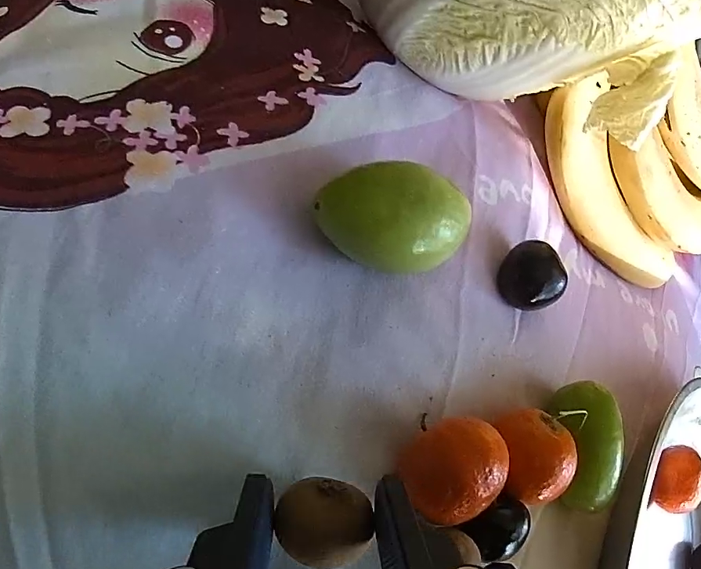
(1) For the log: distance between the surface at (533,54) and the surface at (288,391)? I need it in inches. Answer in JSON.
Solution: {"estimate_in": 6.4}
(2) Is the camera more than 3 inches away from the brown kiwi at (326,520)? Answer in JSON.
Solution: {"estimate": true}
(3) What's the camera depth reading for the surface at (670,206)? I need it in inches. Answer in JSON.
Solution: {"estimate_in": 8.8}
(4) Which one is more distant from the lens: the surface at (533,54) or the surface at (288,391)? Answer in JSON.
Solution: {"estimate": "surface at (533,54)"}
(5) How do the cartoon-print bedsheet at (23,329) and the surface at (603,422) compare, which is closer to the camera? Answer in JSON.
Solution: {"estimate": "cartoon-print bedsheet at (23,329)"}
